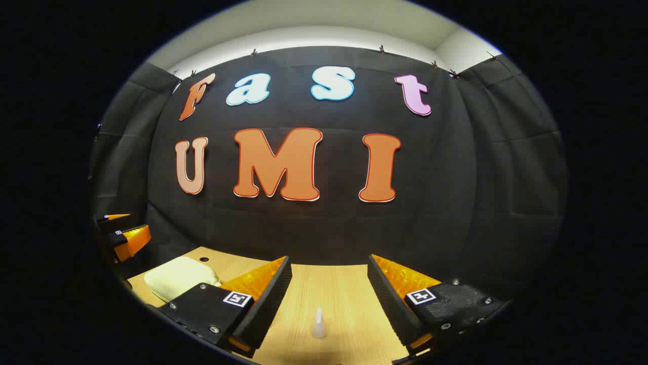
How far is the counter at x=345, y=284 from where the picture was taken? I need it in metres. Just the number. 0.529
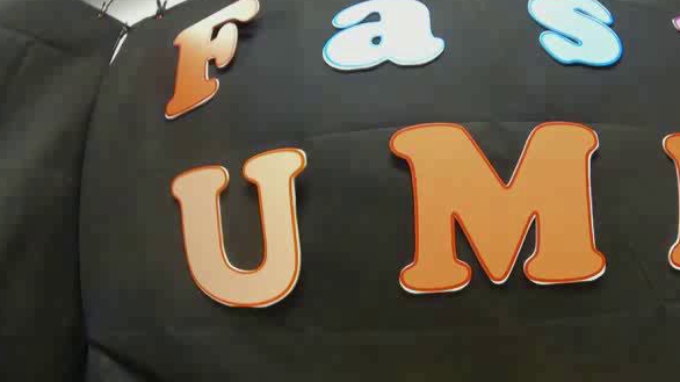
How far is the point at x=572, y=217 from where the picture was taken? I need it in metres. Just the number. 0.563
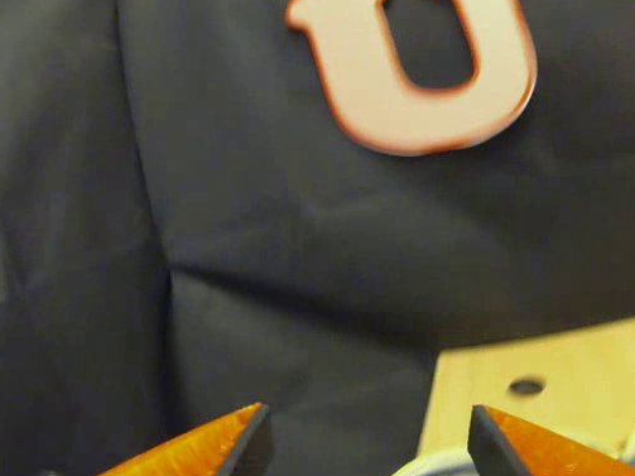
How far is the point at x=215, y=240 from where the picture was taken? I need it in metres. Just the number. 0.680
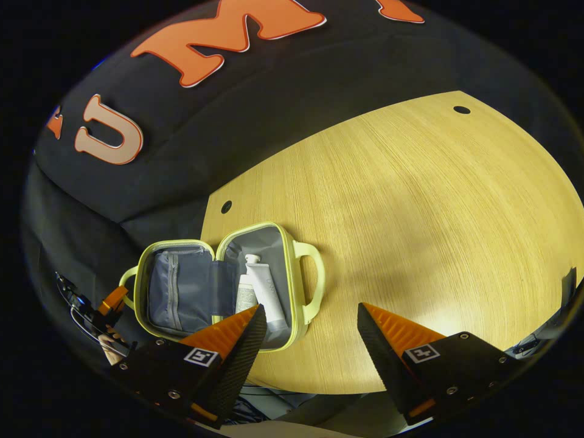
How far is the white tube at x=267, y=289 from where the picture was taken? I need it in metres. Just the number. 0.359
